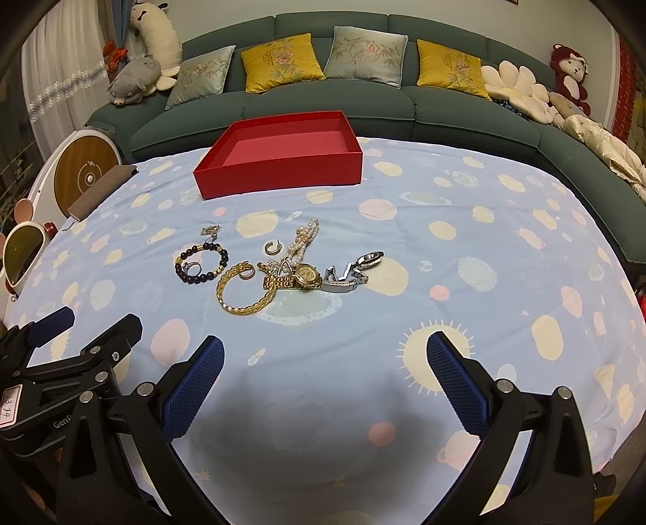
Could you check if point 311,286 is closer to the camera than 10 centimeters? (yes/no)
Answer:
no
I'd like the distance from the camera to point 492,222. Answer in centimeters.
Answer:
Estimated at 27.7 centimeters.
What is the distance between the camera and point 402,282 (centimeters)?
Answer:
About 22.5 centimeters from the camera.
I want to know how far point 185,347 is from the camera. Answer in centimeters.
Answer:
I'd estimate 18.6 centimeters.
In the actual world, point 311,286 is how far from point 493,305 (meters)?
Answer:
It comes to 0.178 meters.
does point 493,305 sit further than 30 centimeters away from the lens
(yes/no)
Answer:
no
